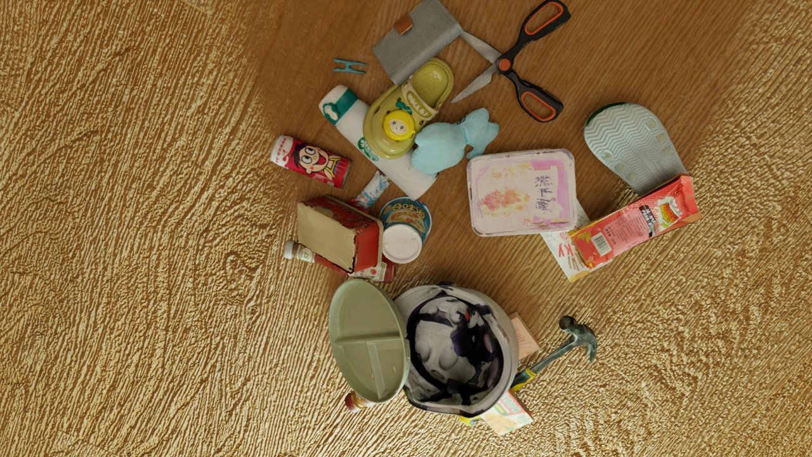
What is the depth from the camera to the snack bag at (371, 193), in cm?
102.7
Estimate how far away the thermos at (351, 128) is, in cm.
96.9
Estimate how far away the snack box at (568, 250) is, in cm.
103.2
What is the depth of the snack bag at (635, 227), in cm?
95.8
